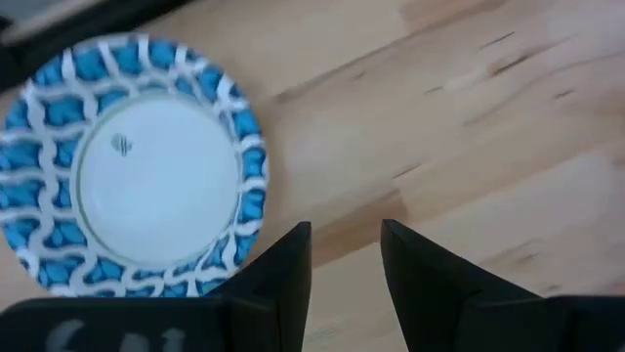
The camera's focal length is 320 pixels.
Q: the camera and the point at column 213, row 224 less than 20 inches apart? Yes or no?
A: yes
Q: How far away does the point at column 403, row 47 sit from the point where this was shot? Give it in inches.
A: 9.3 inches
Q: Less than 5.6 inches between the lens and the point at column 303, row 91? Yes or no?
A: no
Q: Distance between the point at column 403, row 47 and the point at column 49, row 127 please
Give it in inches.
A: 10.3 inches
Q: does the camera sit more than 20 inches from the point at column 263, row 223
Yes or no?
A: no
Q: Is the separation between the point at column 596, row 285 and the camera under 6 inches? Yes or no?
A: no
